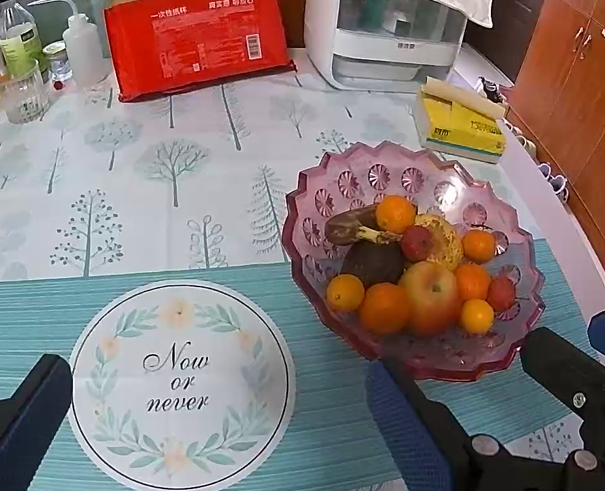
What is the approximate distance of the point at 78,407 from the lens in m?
0.283

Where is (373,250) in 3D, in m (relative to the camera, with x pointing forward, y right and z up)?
(0.364, 0.065, -0.004)

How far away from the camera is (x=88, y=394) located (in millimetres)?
293

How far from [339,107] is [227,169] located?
0.231m

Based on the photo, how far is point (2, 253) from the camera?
1.175 feet

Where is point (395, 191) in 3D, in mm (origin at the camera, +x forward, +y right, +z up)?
(453, 109, 62)

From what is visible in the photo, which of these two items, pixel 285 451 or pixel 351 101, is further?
pixel 351 101

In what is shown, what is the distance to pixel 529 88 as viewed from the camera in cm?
191.0

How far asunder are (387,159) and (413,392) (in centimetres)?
38.3

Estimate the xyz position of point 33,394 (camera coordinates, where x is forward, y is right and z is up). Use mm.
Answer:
(76, -63, -37)

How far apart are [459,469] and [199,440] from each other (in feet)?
0.894

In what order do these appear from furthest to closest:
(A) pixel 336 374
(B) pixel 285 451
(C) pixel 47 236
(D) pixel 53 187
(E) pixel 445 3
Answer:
(E) pixel 445 3, (D) pixel 53 187, (C) pixel 47 236, (A) pixel 336 374, (B) pixel 285 451

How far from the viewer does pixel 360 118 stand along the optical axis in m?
0.592

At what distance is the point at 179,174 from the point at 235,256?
14.2 centimetres

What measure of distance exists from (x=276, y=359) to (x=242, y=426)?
68 millimetres

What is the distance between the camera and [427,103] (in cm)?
56.1

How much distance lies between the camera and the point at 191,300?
36.8 centimetres

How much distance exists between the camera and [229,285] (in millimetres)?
385

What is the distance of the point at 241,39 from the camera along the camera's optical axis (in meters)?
0.564

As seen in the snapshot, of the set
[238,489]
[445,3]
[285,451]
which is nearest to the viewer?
[238,489]

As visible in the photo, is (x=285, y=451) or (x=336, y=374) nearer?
(x=285, y=451)

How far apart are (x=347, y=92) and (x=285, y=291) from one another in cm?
40.0

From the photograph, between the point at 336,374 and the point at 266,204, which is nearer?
the point at 336,374
